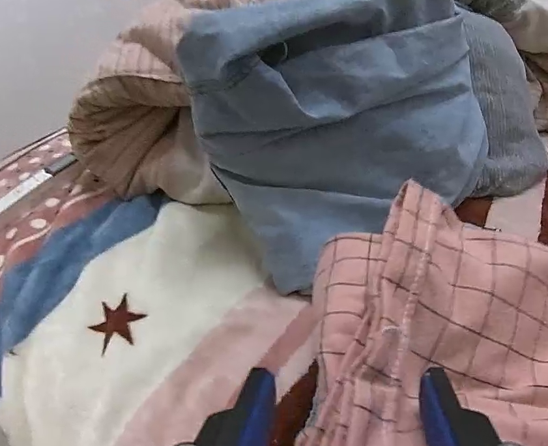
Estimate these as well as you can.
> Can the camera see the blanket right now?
Yep.
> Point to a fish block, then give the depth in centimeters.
I can't see the fish block here.
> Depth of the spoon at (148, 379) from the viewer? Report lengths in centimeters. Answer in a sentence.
I can't see the spoon here.
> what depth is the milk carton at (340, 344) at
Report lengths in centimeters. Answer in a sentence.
I don't see any milk carton in this image.
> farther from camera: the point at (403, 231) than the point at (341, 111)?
Nope.
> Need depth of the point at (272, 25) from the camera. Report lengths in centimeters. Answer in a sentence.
The point at (272, 25) sits 24.3 centimetres from the camera.
